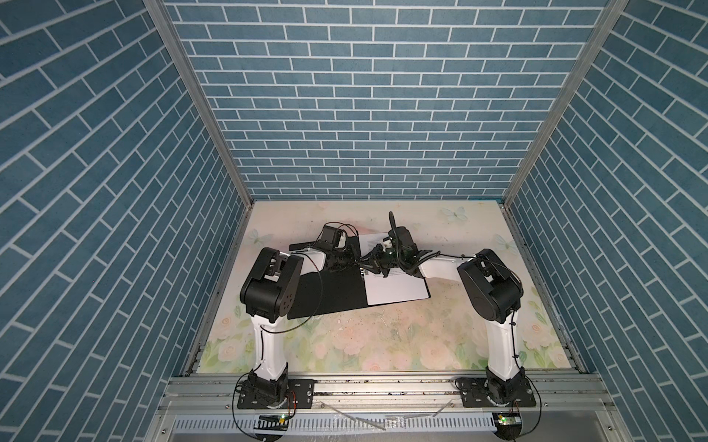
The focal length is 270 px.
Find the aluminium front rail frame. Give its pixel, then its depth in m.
(204, 407), 0.737 m
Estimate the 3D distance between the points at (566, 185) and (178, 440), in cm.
135.8
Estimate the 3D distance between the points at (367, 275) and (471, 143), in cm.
65.0
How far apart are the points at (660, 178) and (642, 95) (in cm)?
22.1
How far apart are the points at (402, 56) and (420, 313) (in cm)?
81.3
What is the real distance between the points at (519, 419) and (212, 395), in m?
0.853
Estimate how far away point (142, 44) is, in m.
0.687
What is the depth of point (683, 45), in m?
0.577
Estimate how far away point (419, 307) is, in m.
0.922
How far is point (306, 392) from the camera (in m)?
0.749
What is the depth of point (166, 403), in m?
0.739
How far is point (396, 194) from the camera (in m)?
1.266
